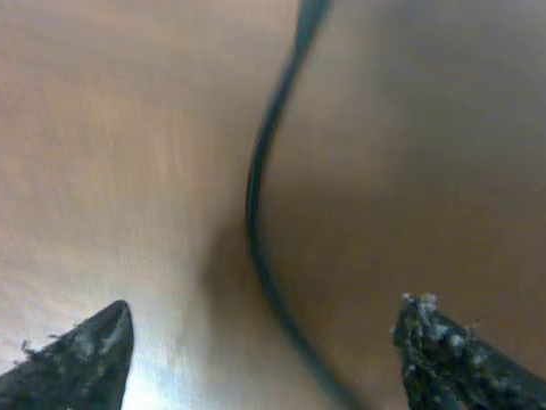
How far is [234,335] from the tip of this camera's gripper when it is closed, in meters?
0.04

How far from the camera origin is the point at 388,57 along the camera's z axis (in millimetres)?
152

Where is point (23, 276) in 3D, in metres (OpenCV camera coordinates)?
(-0.092, 0.026, 0.131)

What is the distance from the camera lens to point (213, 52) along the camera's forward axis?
147 millimetres

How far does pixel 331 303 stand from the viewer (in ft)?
0.45

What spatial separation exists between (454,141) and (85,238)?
0.483 ft

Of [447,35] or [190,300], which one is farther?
[447,35]

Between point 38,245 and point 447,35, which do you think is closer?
point 38,245

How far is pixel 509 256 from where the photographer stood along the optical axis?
14.4cm

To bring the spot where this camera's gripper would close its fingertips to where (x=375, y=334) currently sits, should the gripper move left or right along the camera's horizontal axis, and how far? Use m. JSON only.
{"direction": "right", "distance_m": 0.042}

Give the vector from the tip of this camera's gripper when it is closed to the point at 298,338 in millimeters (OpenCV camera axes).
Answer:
(13, 14, 40)

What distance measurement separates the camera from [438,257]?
142 millimetres

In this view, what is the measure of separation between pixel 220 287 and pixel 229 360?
2.6 cm

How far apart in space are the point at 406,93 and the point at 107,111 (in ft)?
0.39

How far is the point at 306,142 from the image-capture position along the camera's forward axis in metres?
0.14

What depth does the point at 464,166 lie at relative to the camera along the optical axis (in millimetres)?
148

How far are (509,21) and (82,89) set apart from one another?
0.584 ft

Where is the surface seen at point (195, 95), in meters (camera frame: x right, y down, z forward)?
(-0.031, -0.043, 0.145)

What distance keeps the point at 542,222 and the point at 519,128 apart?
38 millimetres

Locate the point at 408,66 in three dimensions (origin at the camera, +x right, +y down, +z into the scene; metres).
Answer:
(0.055, -0.056, 0.152)

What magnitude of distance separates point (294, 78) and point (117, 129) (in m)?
0.07

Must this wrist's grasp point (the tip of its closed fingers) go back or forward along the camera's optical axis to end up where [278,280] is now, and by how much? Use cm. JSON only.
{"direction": "forward", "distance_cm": 4.2}

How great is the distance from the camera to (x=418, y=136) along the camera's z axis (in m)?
0.15

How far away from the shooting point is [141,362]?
0.426 ft
